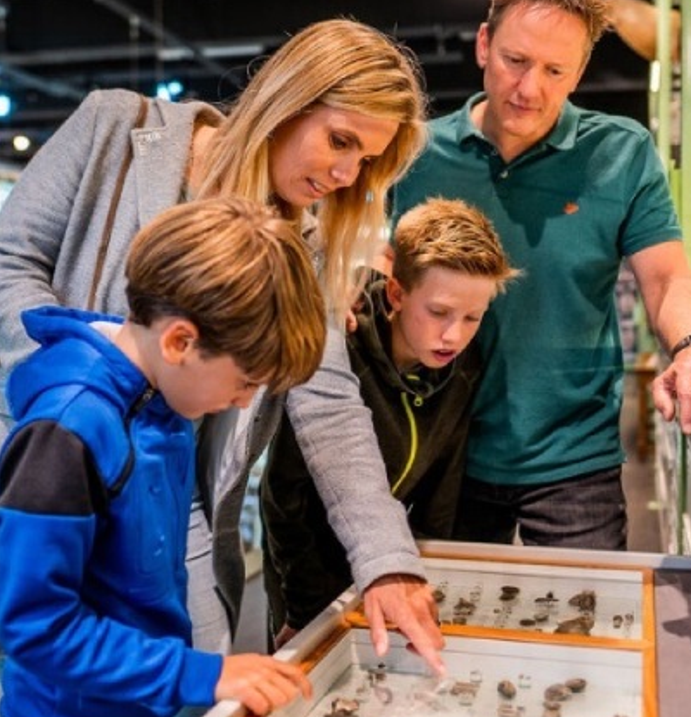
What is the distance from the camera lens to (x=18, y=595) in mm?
1093

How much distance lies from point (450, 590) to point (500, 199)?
81 centimetres

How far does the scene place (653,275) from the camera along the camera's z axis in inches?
76.7

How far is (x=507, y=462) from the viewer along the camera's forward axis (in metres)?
1.97

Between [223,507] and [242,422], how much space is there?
0.44 feet

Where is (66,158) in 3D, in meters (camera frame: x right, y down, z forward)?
(-0.40, -0.29, 1.50)

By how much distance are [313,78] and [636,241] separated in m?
0.81

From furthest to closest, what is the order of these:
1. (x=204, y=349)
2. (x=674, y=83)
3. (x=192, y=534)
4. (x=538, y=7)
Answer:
(x=674, y=83), (x=538, y=7), (x=192, y=534), (x=204, y=349)

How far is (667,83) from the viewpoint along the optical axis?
4.57 m

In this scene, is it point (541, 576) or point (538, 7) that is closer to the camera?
point (541, 576)

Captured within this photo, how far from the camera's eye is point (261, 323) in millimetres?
1175

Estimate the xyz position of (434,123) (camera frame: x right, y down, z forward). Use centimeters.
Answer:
(18, -47, 208)

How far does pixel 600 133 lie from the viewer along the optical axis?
78.2 inches

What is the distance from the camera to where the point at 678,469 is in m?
3.00

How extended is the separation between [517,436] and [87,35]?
923 cm

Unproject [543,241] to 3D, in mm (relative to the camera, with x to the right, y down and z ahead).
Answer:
(378, -224, 1944)

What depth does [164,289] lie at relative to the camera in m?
1.18

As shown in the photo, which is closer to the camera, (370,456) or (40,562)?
(40,562)

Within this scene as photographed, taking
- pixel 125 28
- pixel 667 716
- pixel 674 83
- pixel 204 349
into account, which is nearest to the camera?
pixel 667 716

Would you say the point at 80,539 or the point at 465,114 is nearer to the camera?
the point at 80,539

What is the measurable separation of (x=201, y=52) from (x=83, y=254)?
10422 mm

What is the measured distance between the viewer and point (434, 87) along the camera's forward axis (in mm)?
11387

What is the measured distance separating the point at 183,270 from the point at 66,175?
17.1 inches
